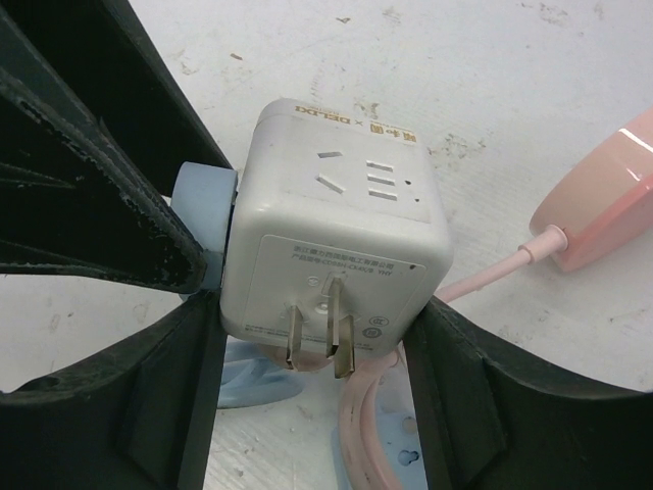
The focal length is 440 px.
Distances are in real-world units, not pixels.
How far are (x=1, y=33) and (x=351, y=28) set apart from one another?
319mm

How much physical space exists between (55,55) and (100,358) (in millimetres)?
84

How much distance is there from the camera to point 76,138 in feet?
0.28

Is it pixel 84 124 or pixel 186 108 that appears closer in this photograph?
pixel 84 124

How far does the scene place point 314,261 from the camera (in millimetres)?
109

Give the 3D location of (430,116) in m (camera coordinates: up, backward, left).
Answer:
(0.090, -0.310, -0.072)

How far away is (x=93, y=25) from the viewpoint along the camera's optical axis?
0.371 ft

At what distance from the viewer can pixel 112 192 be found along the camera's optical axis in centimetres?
9.5

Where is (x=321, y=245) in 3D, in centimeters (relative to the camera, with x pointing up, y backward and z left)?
(0.0, -10.6, 0.1)

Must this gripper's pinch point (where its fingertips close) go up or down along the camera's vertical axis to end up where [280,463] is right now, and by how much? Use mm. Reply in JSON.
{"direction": "down", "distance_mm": 98}

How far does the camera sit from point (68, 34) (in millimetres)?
114

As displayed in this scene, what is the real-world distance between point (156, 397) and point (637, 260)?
0.27 meters

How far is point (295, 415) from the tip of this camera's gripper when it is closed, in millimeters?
121

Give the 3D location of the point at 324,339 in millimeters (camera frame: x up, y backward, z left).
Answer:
(-27, -125, 0)

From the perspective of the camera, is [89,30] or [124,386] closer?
[124,386]

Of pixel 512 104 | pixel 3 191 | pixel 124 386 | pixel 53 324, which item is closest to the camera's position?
pixel 124 386

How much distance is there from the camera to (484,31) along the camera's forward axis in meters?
0.34

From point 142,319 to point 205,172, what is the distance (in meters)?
0.19

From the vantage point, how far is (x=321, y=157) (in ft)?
0.39

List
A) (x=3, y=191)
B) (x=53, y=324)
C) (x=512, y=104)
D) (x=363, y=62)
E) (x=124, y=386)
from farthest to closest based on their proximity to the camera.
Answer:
1. (x=363, y=62)
2. (x=512, y=104)
3. (x=53, y=324)
4. (x=3, y=191)
5. (x=124, y=386)

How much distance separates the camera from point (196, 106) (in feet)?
1.12

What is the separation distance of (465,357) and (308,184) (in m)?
0.05

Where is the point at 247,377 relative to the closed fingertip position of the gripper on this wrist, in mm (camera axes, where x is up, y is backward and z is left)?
(-44, -59, 33)

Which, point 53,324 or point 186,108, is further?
point 53,324

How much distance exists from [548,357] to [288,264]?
19.0cm

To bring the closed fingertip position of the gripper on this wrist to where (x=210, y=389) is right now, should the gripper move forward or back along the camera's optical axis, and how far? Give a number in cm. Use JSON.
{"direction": "back", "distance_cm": 2.5}

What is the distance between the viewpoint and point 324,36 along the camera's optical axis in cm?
35.5
